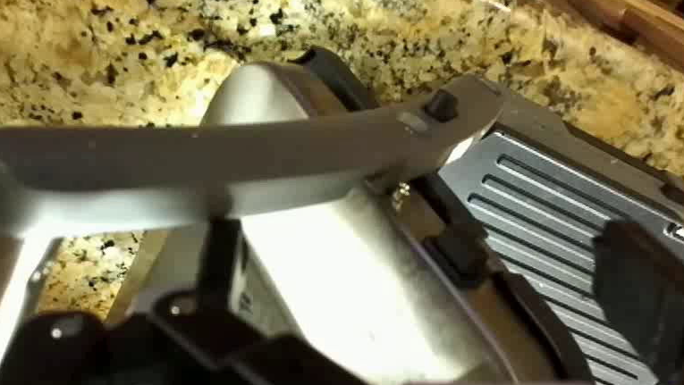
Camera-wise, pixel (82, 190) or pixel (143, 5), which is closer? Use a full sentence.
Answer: The nearer to the camera, of pixel (82, 190) and pixel (143, 5), is pixel (82, 190).
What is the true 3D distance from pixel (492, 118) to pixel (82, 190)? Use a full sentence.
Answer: The straight-line distance between pixel (492, 118) and pixel (82, 190) is 22.2 cm.
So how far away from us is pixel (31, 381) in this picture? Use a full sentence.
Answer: From the lens, pixel (31, 381) is about 9.2 cm away.
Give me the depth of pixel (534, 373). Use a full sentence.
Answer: Pixel (534, 373) appears at a camera distance of 20.1 cm.
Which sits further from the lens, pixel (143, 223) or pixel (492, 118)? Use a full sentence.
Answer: Out of pixel (492, 118) and pixel (143, 223), the one further from the camera is pixel (492, 118).
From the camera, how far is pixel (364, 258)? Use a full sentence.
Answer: The picture puts pixel (364, 258) at a depth of 22.7 cm.
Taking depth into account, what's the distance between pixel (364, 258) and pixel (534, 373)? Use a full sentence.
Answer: The distance separating pixel (364, 258) and pixel (534, 373) is roughly 6.4 cm.
